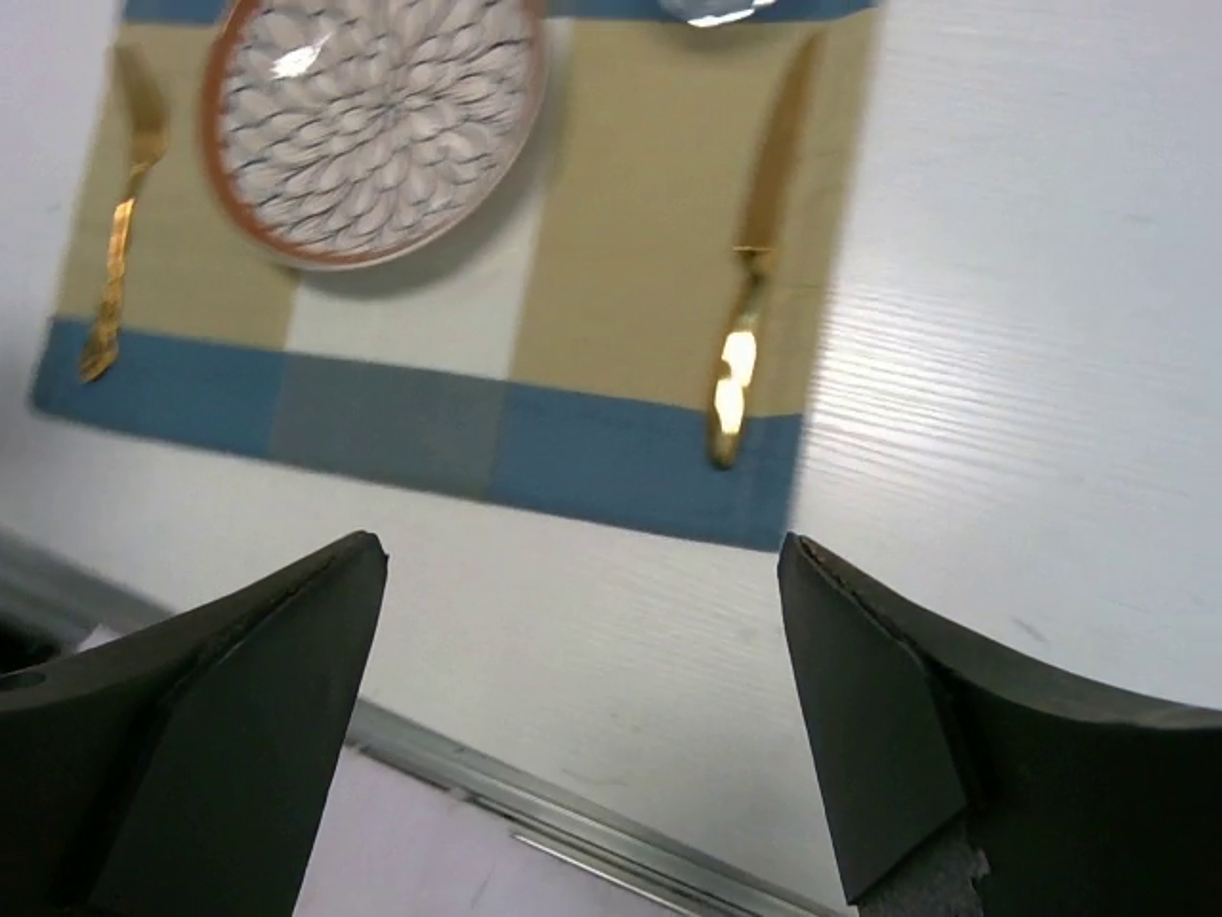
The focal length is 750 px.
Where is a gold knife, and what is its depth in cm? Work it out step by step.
Location: (778, 153)
Opposite edges: (714, 462), (796, 52)
Apparent span = √((796 − 714)² + (462 − 52)²) = 418 px
Real span ≈ 20.4 cm
Distance = focal length × real span ÷ apparent span = 750 × 20.4 ÷ 418 = 36.6 cm
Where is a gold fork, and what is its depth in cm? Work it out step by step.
Location: (142, 96)
Opposite edges: (110, 366), (145, 63)
Apparent span = √((145 − 110)² + (366 − 63)²) = 305 px
Real span ≈ 19.8 cm
Distance = focal length × real span ÷ apparent span = 750 × 19.8 ÷ 305 = 48.7 cm
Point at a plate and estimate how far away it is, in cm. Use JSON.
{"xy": [363, 123], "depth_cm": 41.8}
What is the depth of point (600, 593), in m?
0.36
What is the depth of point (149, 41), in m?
0.47
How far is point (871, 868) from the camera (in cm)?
10.1
